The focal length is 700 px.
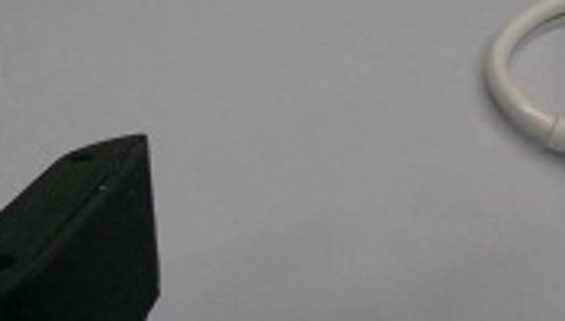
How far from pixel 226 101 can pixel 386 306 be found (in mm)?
82

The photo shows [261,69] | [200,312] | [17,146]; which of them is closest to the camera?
[200,312]

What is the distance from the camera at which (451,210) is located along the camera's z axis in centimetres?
18.9

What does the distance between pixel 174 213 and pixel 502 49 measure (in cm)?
11.5

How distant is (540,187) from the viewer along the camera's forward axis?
0.637 ft

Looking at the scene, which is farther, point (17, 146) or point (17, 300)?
point (17, 146)

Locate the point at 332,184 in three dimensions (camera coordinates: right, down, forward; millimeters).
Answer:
(14, 7, 195)

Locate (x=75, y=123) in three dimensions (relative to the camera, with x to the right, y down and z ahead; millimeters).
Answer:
(-59, -11, 209)

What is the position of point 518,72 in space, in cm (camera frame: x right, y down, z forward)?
(7.8, -2.9, 22.5)

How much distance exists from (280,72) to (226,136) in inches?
1.24

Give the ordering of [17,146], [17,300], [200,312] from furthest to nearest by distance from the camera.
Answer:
[17,146] → [200,312] → [17,300]

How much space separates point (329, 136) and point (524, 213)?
0.061 meters

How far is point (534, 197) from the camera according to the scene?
0.630 ft

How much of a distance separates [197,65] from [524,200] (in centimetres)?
10.9

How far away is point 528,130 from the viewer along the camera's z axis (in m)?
0.201

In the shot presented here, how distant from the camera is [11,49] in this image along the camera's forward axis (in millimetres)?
229

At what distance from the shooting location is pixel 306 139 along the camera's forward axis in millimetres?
206

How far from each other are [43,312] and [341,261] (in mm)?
113

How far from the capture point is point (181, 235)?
7.25 inches

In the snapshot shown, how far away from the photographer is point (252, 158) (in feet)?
0.660

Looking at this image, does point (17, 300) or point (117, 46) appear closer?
point (17, 300)

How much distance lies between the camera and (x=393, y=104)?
0.215 meters
